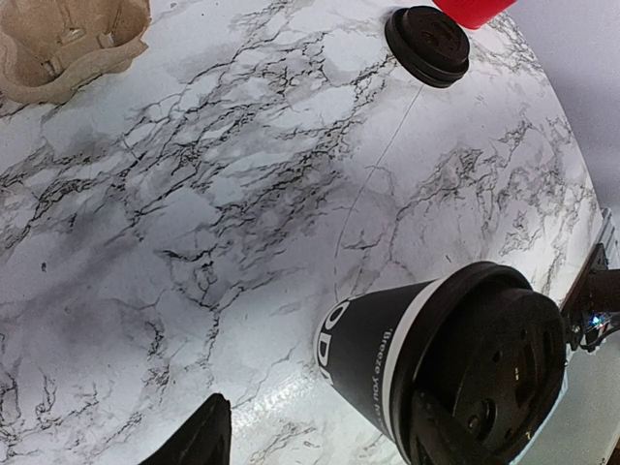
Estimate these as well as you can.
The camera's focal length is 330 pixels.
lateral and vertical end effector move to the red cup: 18.2 cm right; 20.6 cm up.
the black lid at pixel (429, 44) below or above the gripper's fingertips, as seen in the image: Above.
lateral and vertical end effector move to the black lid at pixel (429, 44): 9.8 cm right; 14.2 cm up.
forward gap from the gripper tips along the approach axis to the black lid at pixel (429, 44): 22.8 cm.
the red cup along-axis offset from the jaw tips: 31.4 cm.
